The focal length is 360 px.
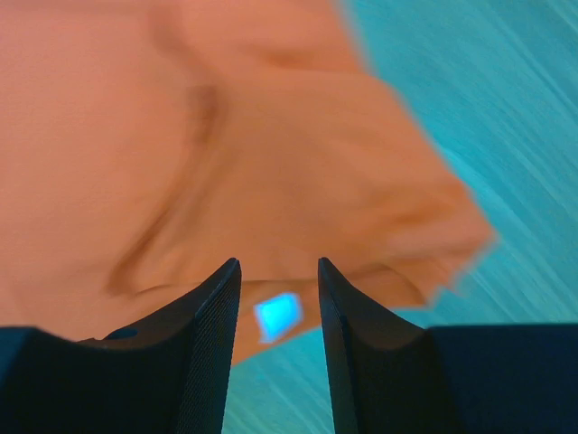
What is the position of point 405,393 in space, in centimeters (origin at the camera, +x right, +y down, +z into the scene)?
(1.5, 2.3, 4.7)

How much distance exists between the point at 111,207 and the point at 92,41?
0.350 feet

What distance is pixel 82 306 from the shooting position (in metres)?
0.254

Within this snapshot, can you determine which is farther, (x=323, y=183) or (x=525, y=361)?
(x=323, y=183)

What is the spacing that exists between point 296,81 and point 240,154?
56 millimetres

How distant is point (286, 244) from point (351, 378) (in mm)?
162

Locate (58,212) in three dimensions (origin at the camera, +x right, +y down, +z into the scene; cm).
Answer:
(-16.1, -0.5, 24.5)

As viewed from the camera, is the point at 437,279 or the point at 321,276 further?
the point at 437,279

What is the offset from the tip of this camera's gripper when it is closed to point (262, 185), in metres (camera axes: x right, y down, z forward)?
(-0.013, -0.041, 0.076)

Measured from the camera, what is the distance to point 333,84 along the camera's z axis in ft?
0.705

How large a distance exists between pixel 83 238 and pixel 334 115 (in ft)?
0.621

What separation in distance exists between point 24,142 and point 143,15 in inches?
4.63

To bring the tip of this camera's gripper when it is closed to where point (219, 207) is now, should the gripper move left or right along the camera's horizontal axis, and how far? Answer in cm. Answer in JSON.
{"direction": "left", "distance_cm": 4.1}

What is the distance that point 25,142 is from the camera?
0.240 meters

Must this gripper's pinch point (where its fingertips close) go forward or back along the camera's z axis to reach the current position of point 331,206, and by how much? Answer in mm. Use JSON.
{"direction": "forward", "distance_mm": 76}

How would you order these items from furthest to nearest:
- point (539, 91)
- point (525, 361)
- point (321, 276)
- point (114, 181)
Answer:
point (114, 181) → point (539, 91) → point (321, 276) → point (525, 361)

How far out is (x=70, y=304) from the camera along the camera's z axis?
0.835ft

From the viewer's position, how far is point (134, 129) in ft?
0.760

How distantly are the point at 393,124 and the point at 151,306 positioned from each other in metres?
0.202

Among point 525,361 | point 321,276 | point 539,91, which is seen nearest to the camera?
point 525,361

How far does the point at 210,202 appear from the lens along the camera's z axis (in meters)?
0.231

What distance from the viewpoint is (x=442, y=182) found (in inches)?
8.60

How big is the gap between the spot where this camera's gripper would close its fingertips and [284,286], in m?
0.089

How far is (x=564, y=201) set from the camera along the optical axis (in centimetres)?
21.5

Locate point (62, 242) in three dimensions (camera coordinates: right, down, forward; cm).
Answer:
(-16.0, 1.6, 24.8)

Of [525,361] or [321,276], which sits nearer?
[525,361]

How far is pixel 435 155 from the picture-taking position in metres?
0.217
